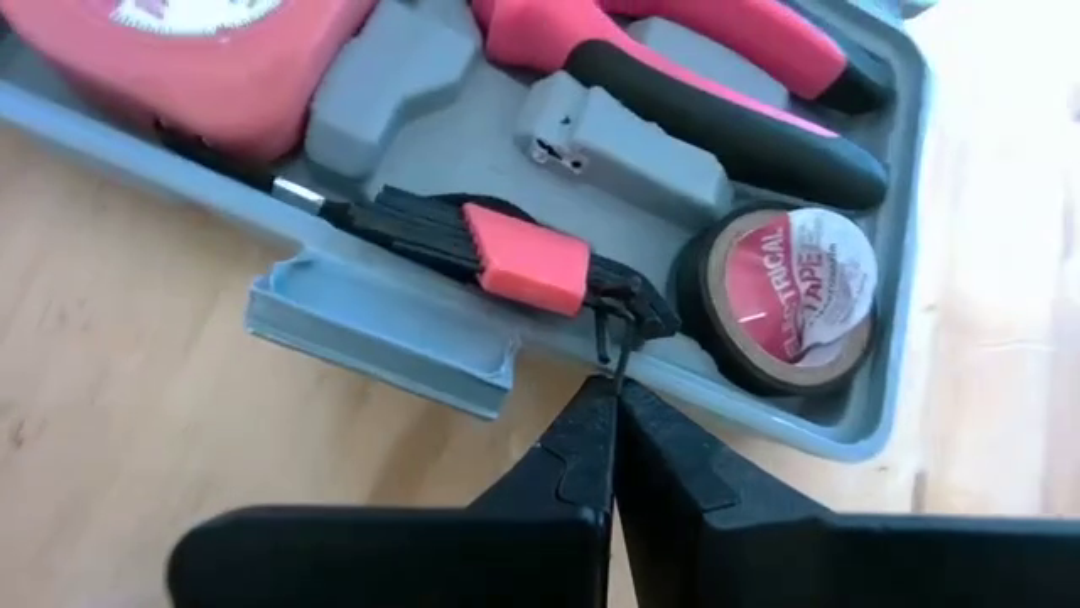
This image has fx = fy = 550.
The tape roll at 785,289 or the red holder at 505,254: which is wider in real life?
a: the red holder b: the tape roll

b

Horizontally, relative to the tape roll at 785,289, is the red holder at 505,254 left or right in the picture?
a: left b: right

a

